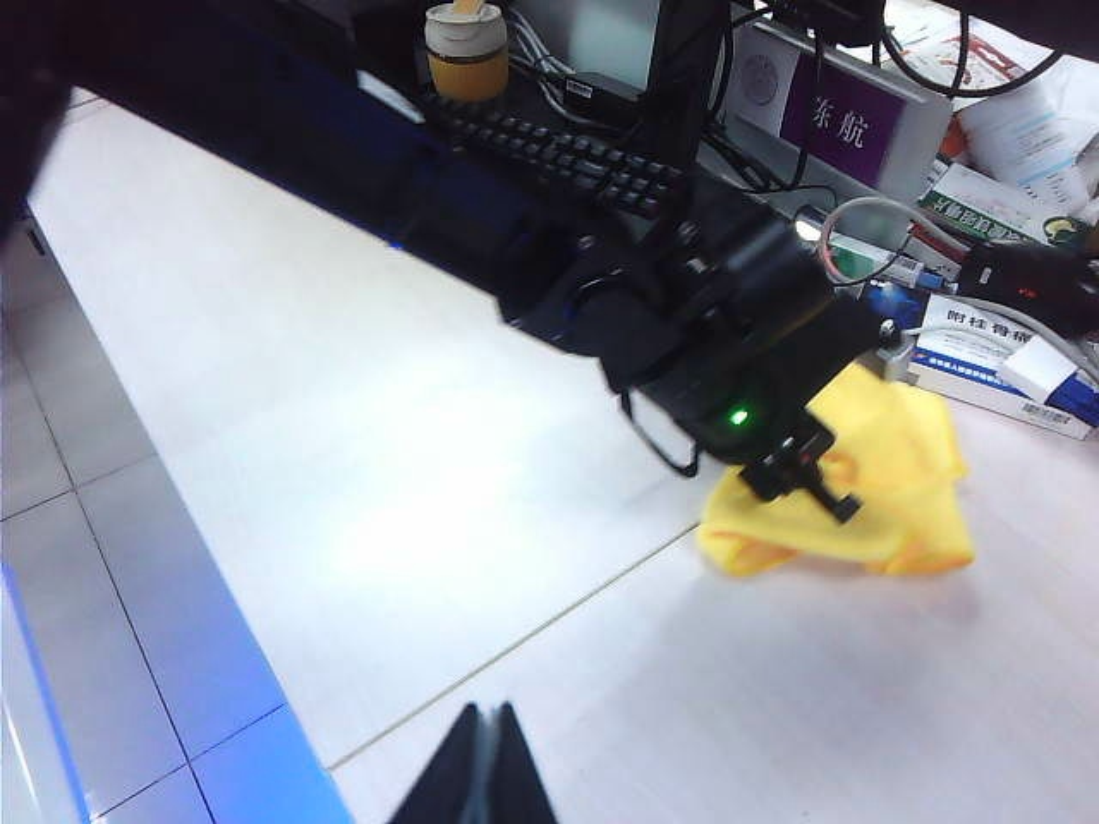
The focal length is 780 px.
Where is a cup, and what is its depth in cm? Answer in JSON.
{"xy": [467, 43], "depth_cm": 79.5}
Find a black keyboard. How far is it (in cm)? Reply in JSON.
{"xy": [601, 172], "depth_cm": 72.9}
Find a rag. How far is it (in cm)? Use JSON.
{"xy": [895, 455], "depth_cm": 51.0}
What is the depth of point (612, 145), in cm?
78.5
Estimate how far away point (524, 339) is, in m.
0.644
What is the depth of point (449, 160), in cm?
30.8
